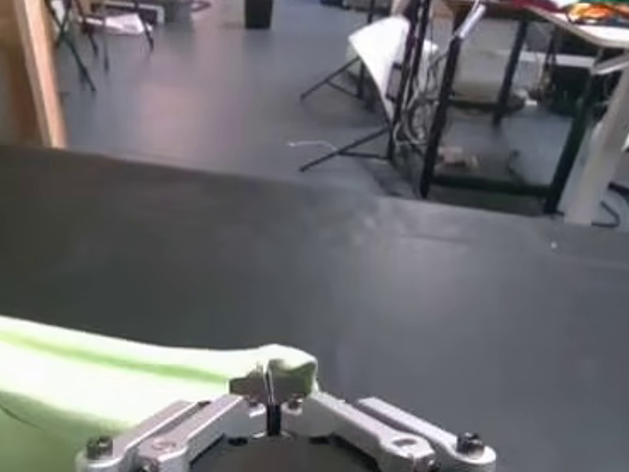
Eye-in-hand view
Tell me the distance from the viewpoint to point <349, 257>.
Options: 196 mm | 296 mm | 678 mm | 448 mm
448 mm
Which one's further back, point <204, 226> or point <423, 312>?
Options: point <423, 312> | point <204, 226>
point <204, 226>
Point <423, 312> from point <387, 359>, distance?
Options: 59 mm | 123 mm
59 mm
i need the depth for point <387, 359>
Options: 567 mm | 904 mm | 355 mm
355 mm
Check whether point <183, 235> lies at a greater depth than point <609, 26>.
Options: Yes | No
No
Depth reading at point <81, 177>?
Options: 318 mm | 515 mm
515 mm
